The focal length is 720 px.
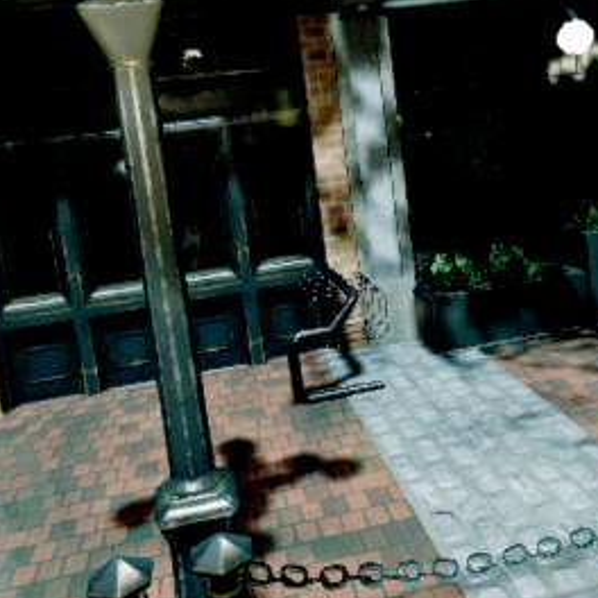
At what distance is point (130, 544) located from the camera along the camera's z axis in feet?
14.0

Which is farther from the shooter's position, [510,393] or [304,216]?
[304,216]

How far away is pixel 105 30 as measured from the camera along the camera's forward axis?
2.33 m

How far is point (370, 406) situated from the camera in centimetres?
553

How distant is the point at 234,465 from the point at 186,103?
3.17 m

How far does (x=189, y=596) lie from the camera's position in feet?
9.20

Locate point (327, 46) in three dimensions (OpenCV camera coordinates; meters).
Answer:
(0.26, -2.27, 6.19)

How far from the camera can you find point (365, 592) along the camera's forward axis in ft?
11.6

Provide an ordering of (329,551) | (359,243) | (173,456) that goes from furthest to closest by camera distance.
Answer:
(359,243)
(329,551)
(173,456)

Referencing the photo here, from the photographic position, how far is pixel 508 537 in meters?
3.72

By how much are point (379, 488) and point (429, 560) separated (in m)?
0.75

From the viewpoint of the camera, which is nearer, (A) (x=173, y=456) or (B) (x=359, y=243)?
(A) (x=173, y=456)

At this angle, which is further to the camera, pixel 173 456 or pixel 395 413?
pixel 395 413

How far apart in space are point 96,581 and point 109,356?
177 inches

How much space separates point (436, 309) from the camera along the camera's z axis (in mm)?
6228

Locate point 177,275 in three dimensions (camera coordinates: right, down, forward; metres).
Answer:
(-0.42, -0.10, 2.60)

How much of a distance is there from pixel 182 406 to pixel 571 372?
3890 millimetres

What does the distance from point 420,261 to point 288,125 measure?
181 cm

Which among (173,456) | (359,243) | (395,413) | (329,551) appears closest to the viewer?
(173,456)

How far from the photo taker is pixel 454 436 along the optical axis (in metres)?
4.86

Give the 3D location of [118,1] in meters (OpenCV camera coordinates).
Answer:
(-0.59, -0.98, 2.30)

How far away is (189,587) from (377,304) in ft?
13.8

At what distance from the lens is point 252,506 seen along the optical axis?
14.6ft
